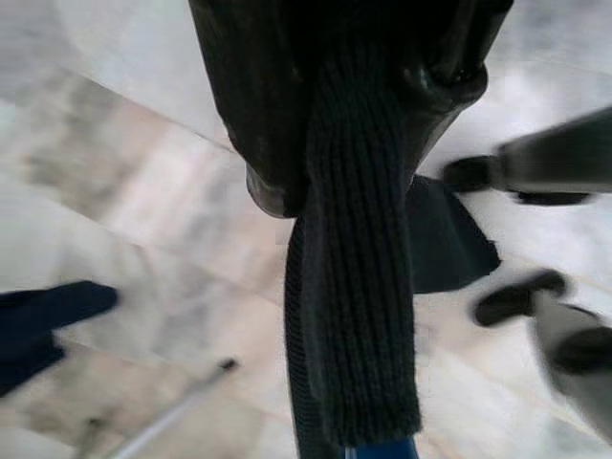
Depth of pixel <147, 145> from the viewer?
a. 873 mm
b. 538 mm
a
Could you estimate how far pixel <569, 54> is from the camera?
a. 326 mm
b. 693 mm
b
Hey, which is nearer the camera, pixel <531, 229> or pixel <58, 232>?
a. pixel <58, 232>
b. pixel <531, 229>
b
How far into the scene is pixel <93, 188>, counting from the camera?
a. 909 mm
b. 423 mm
a
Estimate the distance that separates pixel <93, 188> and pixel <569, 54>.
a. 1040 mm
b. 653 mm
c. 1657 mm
a
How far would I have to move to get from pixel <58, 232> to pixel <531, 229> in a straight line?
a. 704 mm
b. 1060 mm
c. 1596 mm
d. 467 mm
b
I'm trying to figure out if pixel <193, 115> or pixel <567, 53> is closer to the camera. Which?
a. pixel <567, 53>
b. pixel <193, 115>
a
